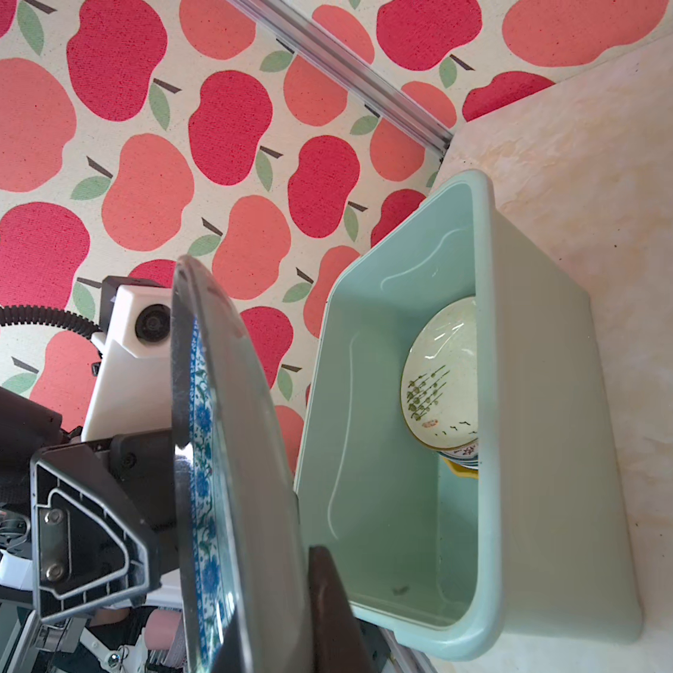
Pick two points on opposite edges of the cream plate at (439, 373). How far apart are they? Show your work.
True size ≈ 16.3 cm
Edges: (437, 313), (440, 449)
Apparent size = √((440 - 437)² + (449 - 313)²) = 136 px
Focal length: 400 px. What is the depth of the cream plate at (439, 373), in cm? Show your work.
Distance = focal length · true size / apparent size = 400 · 16.3 / 136 = 47.9 cm
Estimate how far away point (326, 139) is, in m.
0.78
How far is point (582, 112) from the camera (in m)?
0.52
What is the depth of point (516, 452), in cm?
25.8
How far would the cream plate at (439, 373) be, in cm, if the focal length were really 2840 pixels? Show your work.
Distance = focal length · true size / apparent size = 2840 · 16.3 / 136 = 340.4 cm
